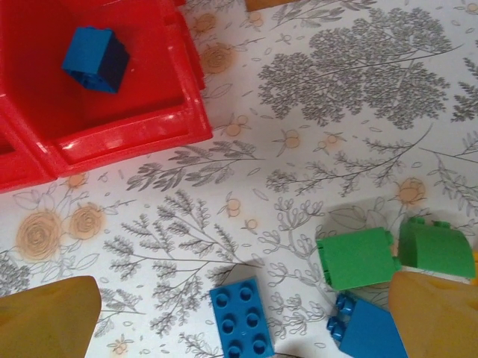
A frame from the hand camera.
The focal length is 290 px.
Input: Compare the dark blue brick at (95, 58) and the blue block at (370, 328): which one is closer to the gripper's fingertips?
Options: the dark blue brick | the blue block
Output: the blue block
Input: To get to the dark blue brick at (95, 58), must the flat blue brick at (240, 317) move right or left in the picture?
Options: left | right
Output: left
Input: Which way in the image should the gripper move, vertically, to close in on the flat blue brick at (240, 317)? Reply with up or down.
Options: up | down
Output: down
